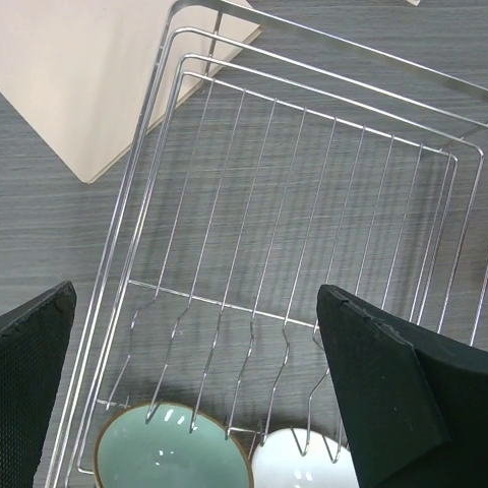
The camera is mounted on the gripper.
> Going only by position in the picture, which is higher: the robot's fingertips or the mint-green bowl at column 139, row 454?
the robot's fingertips
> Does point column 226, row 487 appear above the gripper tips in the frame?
no
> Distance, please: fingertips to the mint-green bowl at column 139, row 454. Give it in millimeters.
218
